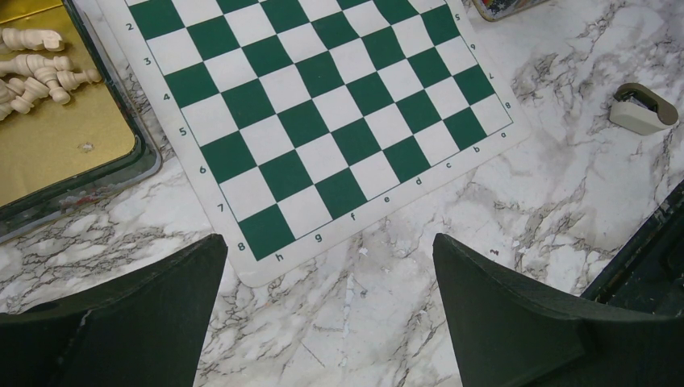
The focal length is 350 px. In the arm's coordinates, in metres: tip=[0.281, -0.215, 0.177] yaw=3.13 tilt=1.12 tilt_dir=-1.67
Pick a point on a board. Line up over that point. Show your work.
Board: pixel (333, 102)
Going straight down, the gripper lands at: (301, 263)
Offset right in the image ≈ 0.025 m
Offset up in the image ≈ 0.151 m
Image right, in the arm's axes = (cos(yaw), sin(yaw)) = (cos(3.13), sin(3.13)) = (-1.000, 0.012)
Image up, in the arm's axes = (-sin(yaw), cos(yaw)) = (-0.012, -1.000)
Move = offset right * image right + offset up * image up = 0.025 * (-1.000, 0.012) + 0.151 * (-0.012, -1.000) = (-0.027, -0.151) m
Goal = tip + move = (0.281, -0.215) + (-0.027, -0.151) = (0.254, -0.366) m
Distance to move = sqrt((-0.027)^2 + (-0.151)^2) = 0.153 m
Lined up before the move (within 0.02 m)? 0.153 >= 0.02, so no
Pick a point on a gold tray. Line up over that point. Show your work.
Gold tray: pixel (63, 140)
Going straight down, the gripper lands at: (301, 263)
Offset right in the image ≈ -0.197 m
Offset up in the image ≈ 0.095 m
Image right, in the arm's axes = (cos(yaw), sin(yaw)) = (cos(3.13), sin(3.13)) = (-1.000, 0.012)
Image up, in the arm's axes = (-sin(yaw), cos(yaw)) = (-0.012, -1.000)
Move = offset right * image right + offset up * image up = -0.197 * (-1.000, 0.012) + 0.095 * (-0.012, -1.000) = (0.196, -0.097) m
Goal = tip + move = (0.281, -0.215) + (0.196, -0.097) = (0.477, -0.312) m
Distance to move = sqrt(0.196^2 + (-0.097)^2) = 0.219 m
Lined up before the move (within 0.02 m)? 0.219 >= 0.02, so no
